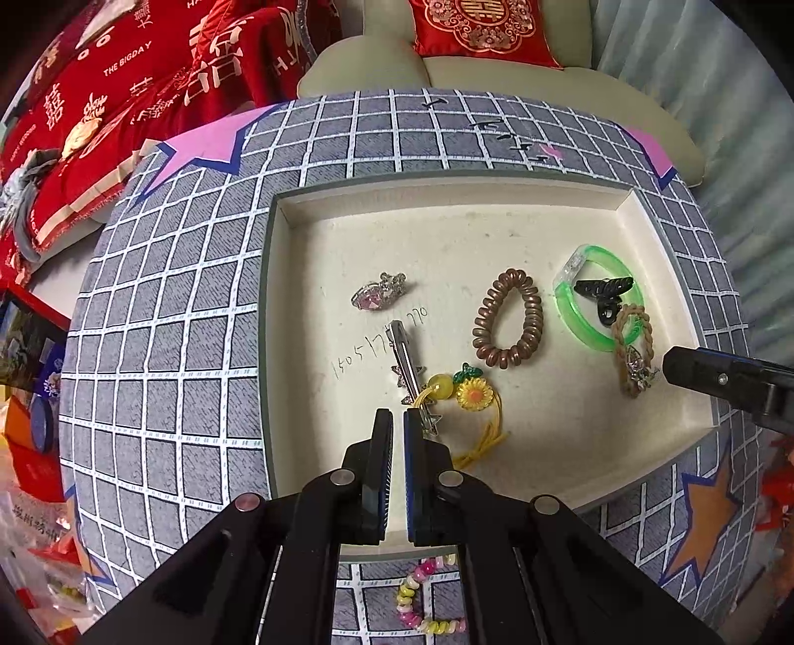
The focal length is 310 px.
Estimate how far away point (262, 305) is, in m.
0.151
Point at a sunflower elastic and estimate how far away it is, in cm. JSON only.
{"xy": [473, 395], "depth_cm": 15.8}
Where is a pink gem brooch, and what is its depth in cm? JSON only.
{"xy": [379, 292], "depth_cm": 16.9}
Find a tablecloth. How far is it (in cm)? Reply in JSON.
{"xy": [164, 347], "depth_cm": 17.6}
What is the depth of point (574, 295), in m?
0.185
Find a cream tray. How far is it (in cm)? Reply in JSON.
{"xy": [271, 297], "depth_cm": 16.0}
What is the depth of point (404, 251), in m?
0.194
